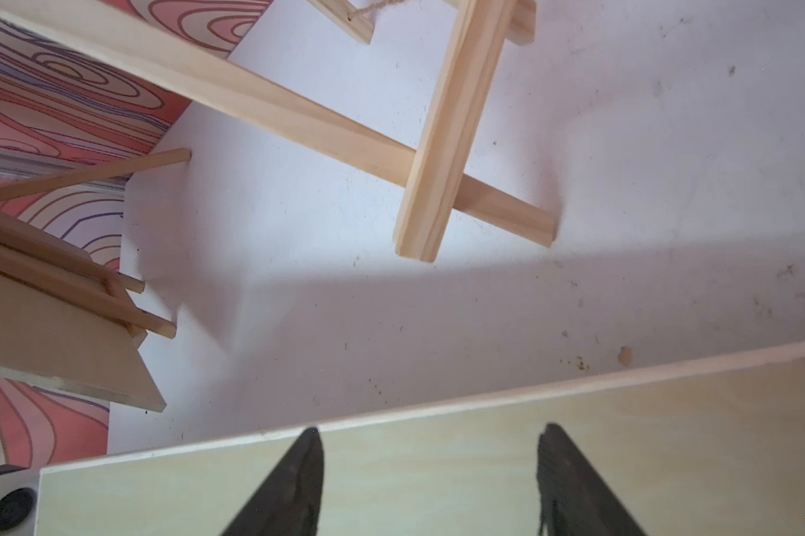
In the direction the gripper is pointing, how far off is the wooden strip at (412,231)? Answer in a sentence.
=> To be level with the wooden strip at (412,231), the gripper must still advance 6.9 centimeters.
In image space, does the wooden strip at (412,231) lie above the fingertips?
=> Yes.
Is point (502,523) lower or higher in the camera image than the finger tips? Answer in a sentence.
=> Point (502,523) is lower in the camera image.
